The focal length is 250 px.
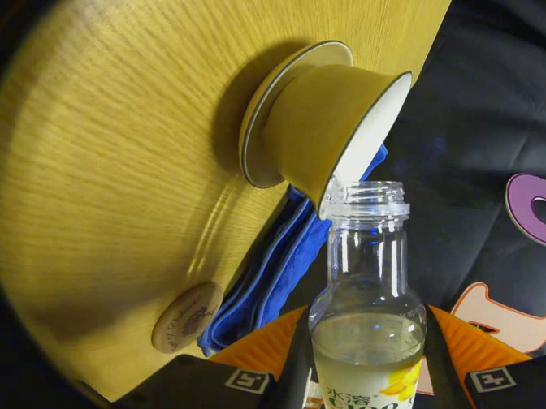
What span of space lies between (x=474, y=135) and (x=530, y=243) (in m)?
0.36

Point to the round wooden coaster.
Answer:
(187,316)

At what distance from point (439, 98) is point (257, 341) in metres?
0.72

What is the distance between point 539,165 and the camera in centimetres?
32.5

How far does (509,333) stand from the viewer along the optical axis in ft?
0.89

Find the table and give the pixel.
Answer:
[119, 98]

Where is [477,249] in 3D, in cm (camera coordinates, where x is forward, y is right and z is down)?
(40.4, 44.8, 12.2)

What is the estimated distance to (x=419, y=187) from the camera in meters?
0.55

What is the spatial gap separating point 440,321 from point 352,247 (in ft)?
0.22

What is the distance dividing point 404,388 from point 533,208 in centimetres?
61.6

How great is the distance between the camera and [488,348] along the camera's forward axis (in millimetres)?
54

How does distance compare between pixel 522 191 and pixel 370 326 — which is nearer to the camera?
pixel 370 326

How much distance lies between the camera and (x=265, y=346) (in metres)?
0.10

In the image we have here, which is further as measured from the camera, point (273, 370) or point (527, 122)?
point (527, 122)

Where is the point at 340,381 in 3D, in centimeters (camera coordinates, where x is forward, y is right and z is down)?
(9.2, 2.1, 10.6)

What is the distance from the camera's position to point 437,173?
1.701ft

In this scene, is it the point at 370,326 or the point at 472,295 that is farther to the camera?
the point at 472,295

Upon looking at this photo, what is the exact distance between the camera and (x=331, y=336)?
10.0 cm

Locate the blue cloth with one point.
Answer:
(270, 264)

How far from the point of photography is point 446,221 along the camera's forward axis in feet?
1.58
